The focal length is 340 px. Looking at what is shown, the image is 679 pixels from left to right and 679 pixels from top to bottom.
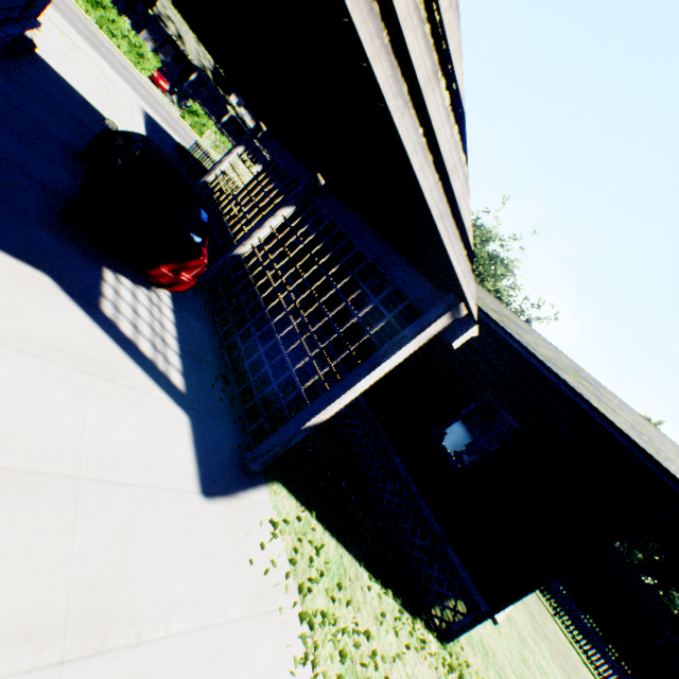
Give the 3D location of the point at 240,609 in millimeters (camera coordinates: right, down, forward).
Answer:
(-964, 2624, 3299)

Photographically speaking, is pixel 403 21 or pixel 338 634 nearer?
pixel 403 21

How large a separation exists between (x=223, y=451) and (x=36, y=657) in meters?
2.67

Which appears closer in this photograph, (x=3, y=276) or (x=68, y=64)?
(x=3, y=276)

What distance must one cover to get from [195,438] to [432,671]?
5.11 metres

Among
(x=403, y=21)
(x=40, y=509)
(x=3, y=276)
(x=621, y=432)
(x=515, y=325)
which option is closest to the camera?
(x=403, y=21)

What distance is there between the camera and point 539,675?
29.9ft

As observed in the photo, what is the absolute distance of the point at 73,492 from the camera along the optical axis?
2.79 metres

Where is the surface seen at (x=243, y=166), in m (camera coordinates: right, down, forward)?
(-13.12, -23.71, 46.41)

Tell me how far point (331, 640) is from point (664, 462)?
5.20 m

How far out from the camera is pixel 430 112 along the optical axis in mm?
2324

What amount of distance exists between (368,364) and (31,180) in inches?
232

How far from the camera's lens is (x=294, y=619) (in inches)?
148

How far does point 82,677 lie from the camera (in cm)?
212

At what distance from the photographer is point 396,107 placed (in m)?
2.21

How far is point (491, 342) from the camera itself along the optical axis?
7875 mm

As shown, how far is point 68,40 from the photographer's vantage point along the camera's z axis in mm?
14094

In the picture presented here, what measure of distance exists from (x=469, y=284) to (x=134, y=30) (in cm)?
6993

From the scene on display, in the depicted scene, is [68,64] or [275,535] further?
[68,64]

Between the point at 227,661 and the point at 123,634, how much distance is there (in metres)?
0.97

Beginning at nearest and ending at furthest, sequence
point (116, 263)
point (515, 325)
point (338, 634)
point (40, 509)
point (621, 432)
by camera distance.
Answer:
point (40, 509), point (338, 634), point (621, 432), point (116, 263), point (515, 325)

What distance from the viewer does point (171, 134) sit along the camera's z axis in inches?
768

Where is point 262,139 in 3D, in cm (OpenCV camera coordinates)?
(-245, -637, 1081)
